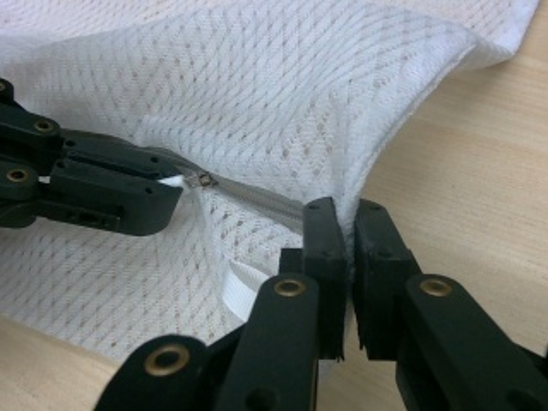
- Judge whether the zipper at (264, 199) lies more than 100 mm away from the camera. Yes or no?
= yes
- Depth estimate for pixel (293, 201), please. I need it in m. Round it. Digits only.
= 0.14
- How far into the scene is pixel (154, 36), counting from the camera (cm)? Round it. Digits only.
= 16
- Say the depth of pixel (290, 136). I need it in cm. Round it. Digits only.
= 14
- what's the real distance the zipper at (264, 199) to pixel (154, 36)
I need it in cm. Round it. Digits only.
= 9
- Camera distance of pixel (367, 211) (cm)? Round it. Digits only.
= 10
